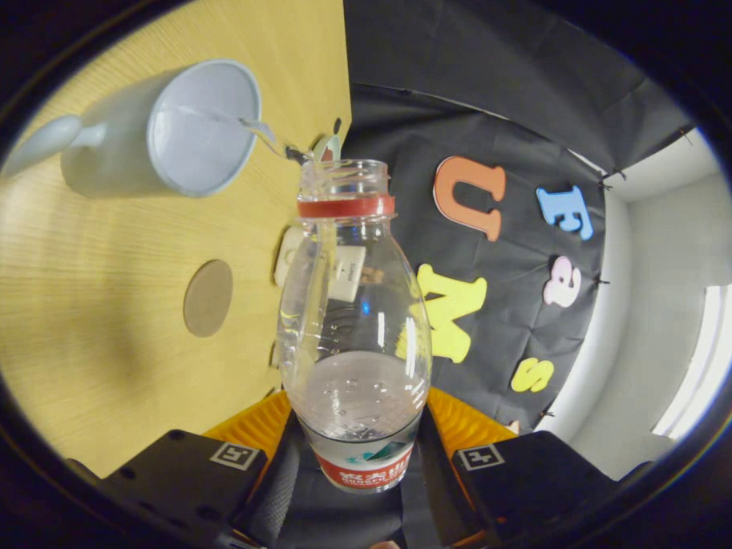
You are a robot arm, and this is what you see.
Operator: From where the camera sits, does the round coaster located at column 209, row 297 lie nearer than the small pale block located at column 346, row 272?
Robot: No.
